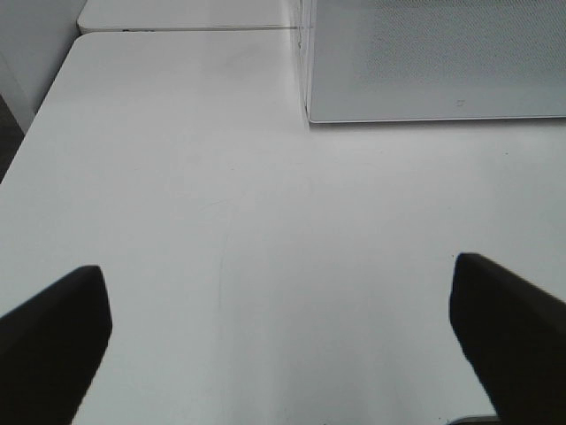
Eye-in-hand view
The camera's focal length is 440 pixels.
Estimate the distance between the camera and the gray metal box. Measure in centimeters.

47.2 cm

